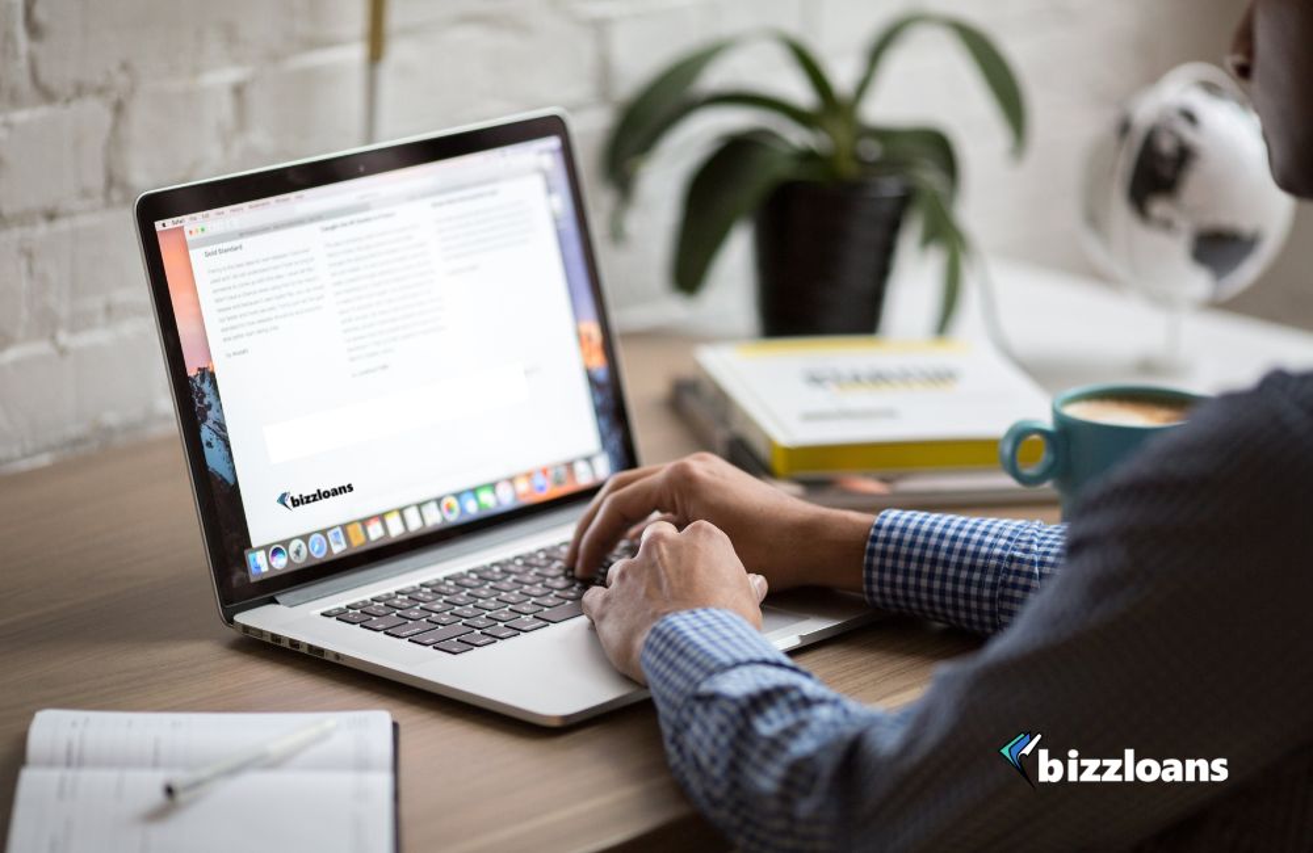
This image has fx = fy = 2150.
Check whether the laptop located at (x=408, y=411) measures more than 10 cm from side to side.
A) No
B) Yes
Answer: B)
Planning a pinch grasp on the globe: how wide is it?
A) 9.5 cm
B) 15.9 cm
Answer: B)
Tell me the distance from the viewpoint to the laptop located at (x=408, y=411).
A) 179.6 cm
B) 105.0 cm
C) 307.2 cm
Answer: B)
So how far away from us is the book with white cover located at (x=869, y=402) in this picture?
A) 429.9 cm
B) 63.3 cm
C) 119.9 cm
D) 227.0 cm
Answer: C)
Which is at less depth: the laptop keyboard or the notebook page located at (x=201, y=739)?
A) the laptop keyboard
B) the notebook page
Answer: B)
